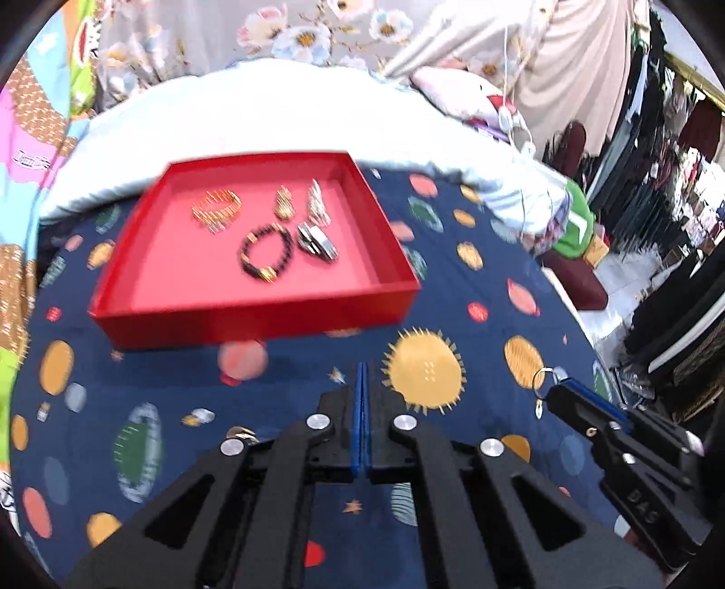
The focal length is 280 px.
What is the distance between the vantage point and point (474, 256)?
12.59 inches

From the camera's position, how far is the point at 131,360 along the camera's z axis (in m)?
0.161

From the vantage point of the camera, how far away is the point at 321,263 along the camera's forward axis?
262mm

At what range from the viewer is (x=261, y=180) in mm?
327

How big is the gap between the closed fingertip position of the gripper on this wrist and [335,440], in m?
0.057

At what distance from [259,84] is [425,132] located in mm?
560

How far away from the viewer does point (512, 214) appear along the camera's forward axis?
1.650 feet

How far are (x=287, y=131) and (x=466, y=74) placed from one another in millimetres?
886

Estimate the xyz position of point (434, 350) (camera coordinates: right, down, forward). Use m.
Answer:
(0.060, 0.045, 0.222)

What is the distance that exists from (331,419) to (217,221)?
0.275m

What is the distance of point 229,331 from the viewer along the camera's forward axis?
0.587ft

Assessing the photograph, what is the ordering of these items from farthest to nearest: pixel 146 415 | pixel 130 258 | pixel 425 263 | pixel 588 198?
pixel 588 198, pixel 425 263, pixel 130 258, pixel 146 415

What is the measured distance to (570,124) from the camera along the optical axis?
0.802 metres

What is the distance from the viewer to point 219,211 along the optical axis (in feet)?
0.931

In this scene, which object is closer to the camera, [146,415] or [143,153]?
[146,415]

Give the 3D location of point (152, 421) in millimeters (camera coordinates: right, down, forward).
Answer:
(-147, 89, 140)

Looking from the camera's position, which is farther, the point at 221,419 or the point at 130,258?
the point at 130,258

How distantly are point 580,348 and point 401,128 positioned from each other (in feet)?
1.739

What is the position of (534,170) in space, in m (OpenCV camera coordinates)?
(0.452, -0.327, 0.575)

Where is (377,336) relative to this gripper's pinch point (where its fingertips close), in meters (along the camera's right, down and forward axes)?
(0.012, -0.001, 0.090)

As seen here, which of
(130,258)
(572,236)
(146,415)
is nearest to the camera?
(146,415)

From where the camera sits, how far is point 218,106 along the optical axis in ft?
1.533

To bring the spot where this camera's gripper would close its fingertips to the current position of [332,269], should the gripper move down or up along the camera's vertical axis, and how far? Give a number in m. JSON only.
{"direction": "up", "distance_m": 0.059}

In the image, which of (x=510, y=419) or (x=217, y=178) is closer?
(x=510, y=419)

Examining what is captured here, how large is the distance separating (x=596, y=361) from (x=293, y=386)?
1.146 feet

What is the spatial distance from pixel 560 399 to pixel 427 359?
0.113 m

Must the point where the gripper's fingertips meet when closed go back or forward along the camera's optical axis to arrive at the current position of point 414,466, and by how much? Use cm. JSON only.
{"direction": "back", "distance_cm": 6.6}
